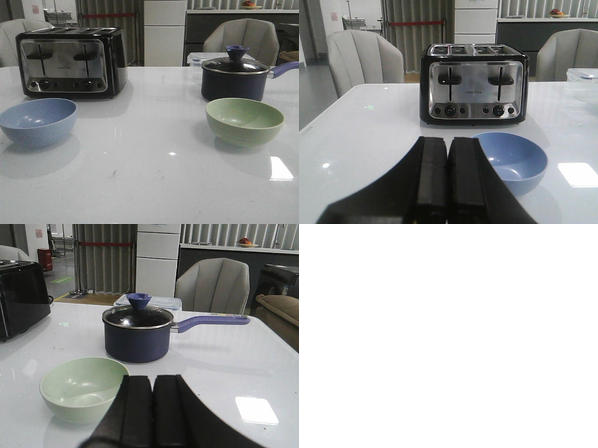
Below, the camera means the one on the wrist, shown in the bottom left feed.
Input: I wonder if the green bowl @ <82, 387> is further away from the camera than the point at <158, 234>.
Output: no
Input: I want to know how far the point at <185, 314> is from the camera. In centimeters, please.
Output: ~88.7 centimeters
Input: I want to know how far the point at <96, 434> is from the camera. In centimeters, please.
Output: ~7.2 centimeters
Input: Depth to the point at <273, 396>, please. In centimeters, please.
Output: ~44.1 centimeters
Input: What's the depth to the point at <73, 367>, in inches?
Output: ~16.8 inches
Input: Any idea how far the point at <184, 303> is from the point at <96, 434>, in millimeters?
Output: ~1578 millimeters
